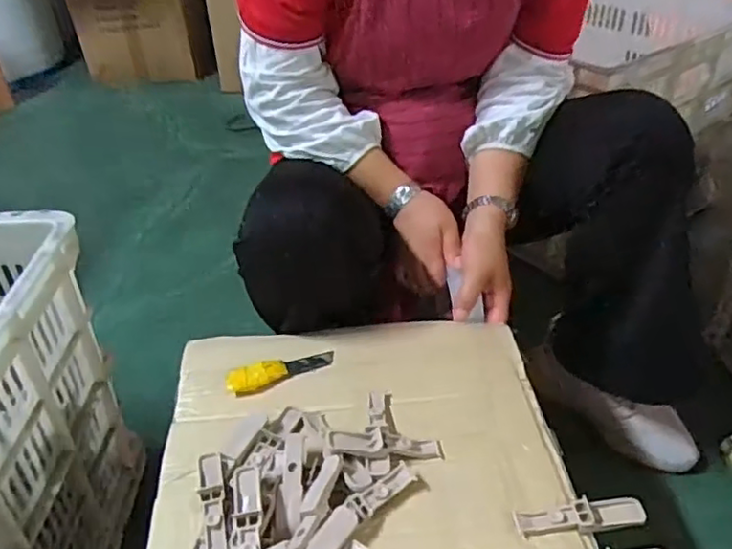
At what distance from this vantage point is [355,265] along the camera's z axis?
0.78m

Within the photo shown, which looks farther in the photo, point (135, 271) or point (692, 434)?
point (135, 271)

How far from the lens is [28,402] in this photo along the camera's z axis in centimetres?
61.7

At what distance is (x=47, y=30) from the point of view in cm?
231.4

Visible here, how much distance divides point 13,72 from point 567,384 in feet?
7.26

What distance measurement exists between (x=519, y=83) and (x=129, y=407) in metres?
0.85

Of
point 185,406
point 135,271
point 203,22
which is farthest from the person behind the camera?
point 203,22

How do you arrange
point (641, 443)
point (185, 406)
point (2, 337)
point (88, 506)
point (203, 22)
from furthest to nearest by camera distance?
point (203, 22) > point (641, 443) > point (88, 506) > point (185, 406) > point (2, 337)

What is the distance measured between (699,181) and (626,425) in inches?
29.39

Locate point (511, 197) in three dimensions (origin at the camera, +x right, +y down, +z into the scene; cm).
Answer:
(17.0, -9.0, 75.9)

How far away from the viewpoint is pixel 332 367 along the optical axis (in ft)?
2.12

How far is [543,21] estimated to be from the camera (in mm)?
775

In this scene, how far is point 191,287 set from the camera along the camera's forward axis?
1.30m

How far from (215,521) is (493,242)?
0.41 m

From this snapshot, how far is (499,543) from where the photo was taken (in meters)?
0.49

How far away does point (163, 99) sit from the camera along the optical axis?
77.75 inches

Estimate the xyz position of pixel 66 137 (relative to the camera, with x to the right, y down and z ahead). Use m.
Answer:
(-0.840, -0.385, 1.786)

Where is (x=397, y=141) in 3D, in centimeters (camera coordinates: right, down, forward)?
(3.9, -16.6, 80.2)

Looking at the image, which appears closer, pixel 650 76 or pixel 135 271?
pixel 650 76

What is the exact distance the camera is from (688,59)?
1.05 metres

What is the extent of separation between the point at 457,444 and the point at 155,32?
191.9 cm

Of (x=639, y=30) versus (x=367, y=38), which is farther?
(x=639, y=30)

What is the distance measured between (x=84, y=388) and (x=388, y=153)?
0.46 m
